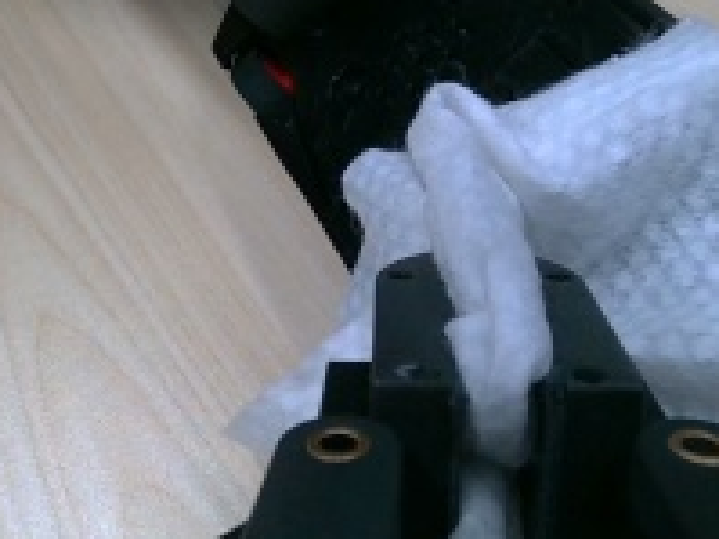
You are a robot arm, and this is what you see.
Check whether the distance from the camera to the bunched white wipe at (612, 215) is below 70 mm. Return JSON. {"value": false}
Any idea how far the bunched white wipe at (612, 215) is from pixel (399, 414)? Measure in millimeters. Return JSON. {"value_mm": 42}
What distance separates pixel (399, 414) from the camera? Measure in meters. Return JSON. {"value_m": 0.074}
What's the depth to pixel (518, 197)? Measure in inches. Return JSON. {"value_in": 3.7}
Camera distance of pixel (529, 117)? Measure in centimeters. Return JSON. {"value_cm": 9.8}
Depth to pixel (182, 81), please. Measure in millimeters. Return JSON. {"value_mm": 199}
